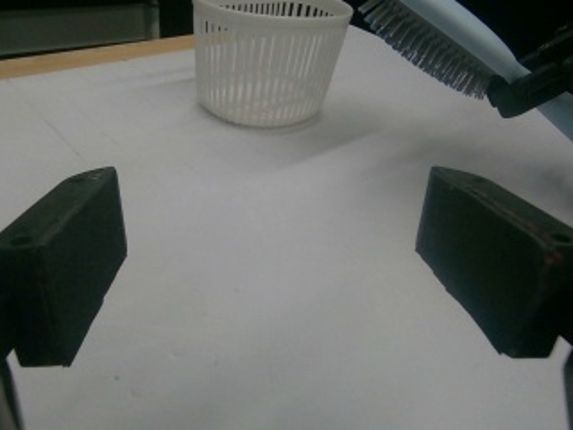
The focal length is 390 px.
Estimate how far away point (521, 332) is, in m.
0.07
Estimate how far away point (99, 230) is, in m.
0.09
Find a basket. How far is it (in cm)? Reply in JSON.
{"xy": [267, 40], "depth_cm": 29.2}
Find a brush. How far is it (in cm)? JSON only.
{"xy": [430, 29], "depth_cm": 26.9}
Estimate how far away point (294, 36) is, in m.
0.30
